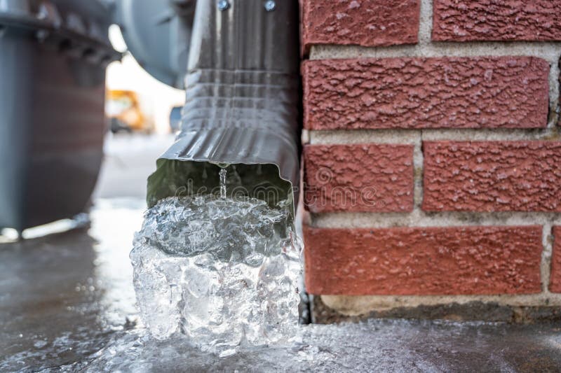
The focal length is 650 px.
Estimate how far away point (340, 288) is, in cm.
53.7
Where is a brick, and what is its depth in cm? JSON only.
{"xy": [425, 92], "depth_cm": 51.9}
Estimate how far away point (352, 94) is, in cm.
52.1
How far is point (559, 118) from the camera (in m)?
0.522
